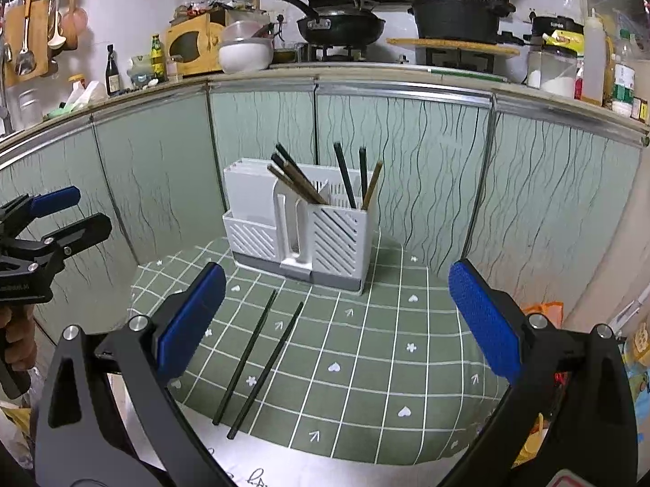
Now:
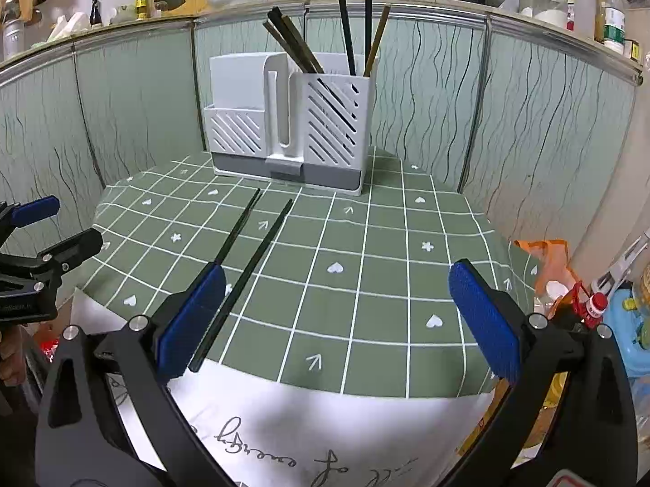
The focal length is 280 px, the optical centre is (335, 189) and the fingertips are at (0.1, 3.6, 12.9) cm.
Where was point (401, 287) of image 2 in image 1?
[384, 384]
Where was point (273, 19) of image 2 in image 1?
[280, 163]
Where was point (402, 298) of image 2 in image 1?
[383, 393]
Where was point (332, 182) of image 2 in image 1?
[336, 285]
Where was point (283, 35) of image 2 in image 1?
[289, 176]
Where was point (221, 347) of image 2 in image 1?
[249, 423]
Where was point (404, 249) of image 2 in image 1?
[391, 351]
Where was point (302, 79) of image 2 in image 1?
[307, 208]
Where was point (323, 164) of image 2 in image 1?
[329, 273]
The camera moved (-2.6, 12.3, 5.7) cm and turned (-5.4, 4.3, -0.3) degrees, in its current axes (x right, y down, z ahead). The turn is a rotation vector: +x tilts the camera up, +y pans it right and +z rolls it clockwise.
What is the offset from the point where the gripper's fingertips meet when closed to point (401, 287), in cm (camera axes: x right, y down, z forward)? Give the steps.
Match in image 1: (384, 384)
Lens distortion: too large to triangulate
Depth ~ 25.2 cm
Right of the camera ~ 6.4 cm
Down from the camera ~ 9.5 cm
From the fingertips = (right, down, depth) - fingertips = (6.4, 9.5, 25.2) - (0.1, 3.6, 12.9) = (6.3, 5.9, 12.3) cm
If I closed now, would that point be between the fingertips? no
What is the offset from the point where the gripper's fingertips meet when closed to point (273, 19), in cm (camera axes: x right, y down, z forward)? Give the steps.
Match in image 1: (280, 163)
Lens distortion: too large to triangulate
Depth ~ 25.9 cm
Right of the camera ~ -6.8 cm
Down from the camera ~ -18.6 cm
From the fingertips = (right, down, depth) - fingertips = (-6.8, -18.6, 25.9) - (0.1, 3.6, 12.9) = (-6.9, -22.2, 13.0) cm
If I closed now, would that point be between the fingertips? no
